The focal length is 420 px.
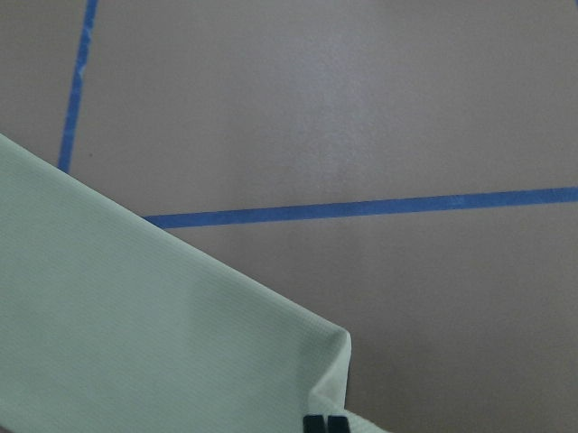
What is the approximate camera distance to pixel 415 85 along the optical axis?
311 millimetres

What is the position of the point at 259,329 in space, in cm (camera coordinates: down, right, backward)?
(7.2, -1.9, -26.3)

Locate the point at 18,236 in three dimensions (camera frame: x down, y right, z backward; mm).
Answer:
(16, -196, -300)

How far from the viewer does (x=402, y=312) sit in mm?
259

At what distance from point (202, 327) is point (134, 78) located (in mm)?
208

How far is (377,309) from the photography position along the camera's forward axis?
0.856ft

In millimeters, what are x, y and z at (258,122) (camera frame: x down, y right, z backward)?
(-70, -24, -313)

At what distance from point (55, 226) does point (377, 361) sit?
240 millimetres

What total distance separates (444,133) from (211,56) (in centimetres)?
19.2

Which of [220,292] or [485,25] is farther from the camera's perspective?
[485,25]

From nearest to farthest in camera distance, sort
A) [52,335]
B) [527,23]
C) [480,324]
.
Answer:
[480,324] < [52,335] < [527,23]

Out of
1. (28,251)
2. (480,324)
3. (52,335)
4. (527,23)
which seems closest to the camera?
(480,324)

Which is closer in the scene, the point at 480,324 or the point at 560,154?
the point at 480,324

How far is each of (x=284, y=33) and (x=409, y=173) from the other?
15.5 cm

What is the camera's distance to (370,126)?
30.3 cm

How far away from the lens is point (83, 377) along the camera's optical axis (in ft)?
0.864

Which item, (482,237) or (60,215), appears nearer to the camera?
(482,237)

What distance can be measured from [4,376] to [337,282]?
22.4 centimetres

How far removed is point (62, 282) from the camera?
28.6 cm

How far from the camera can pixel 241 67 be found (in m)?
0.331

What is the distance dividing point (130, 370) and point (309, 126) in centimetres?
20.4

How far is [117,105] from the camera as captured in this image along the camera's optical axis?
13.01 inches

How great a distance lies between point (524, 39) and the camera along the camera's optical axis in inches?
12.41
